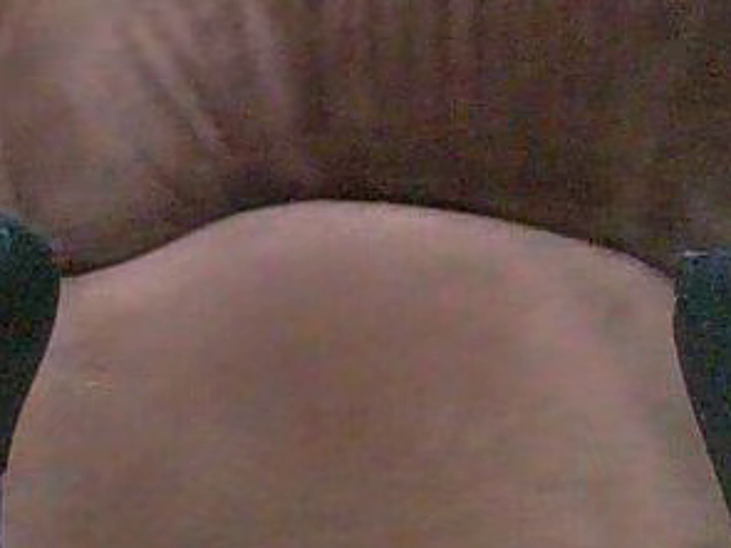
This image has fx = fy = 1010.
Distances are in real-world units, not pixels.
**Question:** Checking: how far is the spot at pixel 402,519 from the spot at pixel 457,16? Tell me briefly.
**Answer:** Straight line: 40.4 centimeters.

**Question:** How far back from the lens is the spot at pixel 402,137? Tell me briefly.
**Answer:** Approximately 86.1 centimeters.

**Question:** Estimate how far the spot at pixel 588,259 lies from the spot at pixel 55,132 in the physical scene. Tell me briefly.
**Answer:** Roughly 44.2 centimeters.

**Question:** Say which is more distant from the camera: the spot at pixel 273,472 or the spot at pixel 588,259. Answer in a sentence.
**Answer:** The spot at pixel 588,259 is further.

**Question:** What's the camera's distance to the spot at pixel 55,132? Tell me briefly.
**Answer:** 81.7 centimeters, roughly.

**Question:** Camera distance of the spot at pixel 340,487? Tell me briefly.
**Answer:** 62.3 centimeters from the camera.

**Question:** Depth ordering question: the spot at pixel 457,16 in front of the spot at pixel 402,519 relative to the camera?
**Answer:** no

